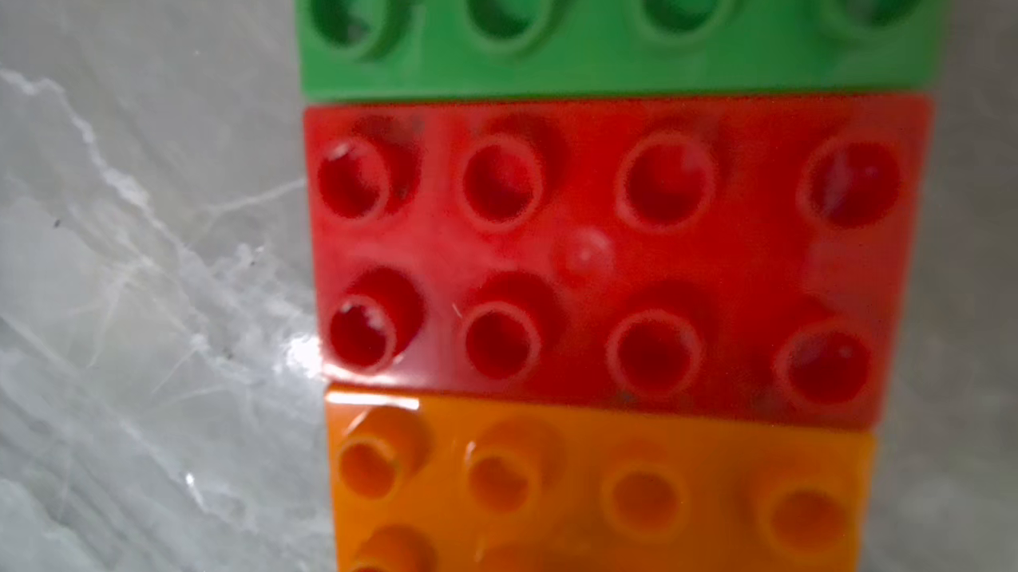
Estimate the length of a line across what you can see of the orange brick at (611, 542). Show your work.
Physical size ≈ 6.2 cm
Edges: (335, 518), (856, 565)
Apparent size = √((856 - 335)² + (565 - 518)²) = 523 px
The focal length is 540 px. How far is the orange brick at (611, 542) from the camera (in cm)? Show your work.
Depth = focal length × physical size / apparent size = 540 × 6.2 / 523 = 6.4 cm
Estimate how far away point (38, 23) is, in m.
0.109
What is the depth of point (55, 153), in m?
0.114
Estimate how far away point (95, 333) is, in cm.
12.3
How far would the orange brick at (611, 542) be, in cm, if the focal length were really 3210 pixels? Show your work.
Depth = focal length × physical size / apparent size = 3210 × 6.2 / 523 = 38.1 cm
